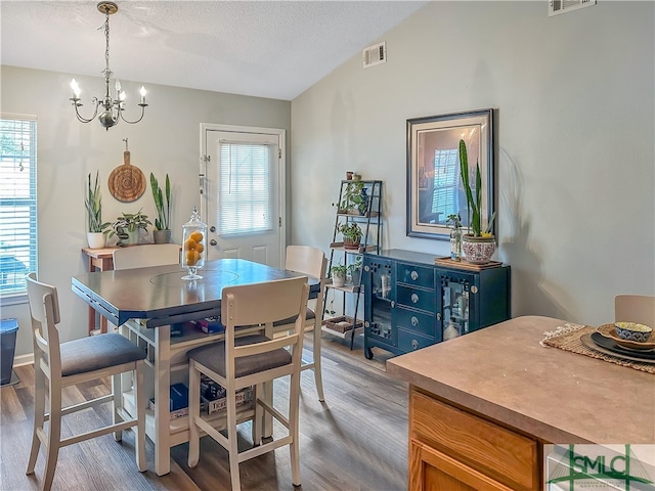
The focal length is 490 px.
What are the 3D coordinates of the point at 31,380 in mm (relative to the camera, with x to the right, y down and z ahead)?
(-2166, 984, 3570)

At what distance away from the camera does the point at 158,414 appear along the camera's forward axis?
92.0 inches

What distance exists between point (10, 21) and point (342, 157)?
2.78 metres

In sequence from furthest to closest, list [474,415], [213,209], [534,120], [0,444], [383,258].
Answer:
1. [213,209]
2. [383,258]
3. [534,120]
4. [0,444]
5. [474,415]

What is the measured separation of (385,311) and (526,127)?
5.70 feet

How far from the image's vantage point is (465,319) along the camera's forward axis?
3.34m

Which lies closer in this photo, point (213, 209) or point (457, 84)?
point (457, 84)

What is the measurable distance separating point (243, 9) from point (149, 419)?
8.94 ft

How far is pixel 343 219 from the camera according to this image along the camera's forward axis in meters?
4.83

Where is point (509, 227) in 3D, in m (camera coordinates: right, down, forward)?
(1.30, -0.13, 3.48)

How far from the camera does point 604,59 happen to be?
9.58 feet

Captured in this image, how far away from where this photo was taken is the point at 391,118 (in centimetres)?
425

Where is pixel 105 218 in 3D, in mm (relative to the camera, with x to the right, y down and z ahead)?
(-1909, -234, 4207)

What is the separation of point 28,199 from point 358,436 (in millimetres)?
3100

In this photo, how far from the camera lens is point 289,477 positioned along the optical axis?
2.38 m

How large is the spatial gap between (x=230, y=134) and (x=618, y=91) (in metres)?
3.39

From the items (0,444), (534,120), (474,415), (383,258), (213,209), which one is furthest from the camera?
(213,209)

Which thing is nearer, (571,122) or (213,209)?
(571,122)

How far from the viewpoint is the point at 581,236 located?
3.09m

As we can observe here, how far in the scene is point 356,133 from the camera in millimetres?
4590

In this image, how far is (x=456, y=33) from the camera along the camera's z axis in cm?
369

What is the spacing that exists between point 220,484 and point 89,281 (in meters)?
1.25
